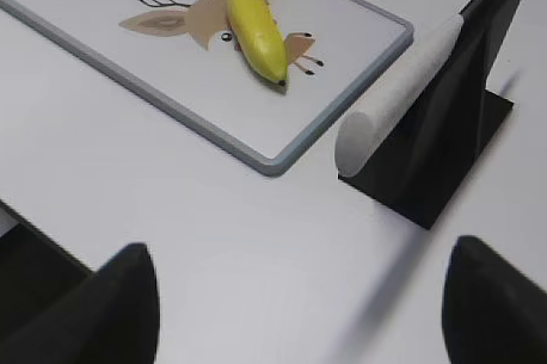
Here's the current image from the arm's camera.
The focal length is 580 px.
1. Forward gap along the gripper's axis between gripper tips and the knife handle near x=399, y=96 in inches? Answer in JSON.
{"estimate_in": 6.9}
2. If you want to line up with the knife handle near x=399, y=96, is it a left or a right move? Answer in JSON.
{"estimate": "right"}
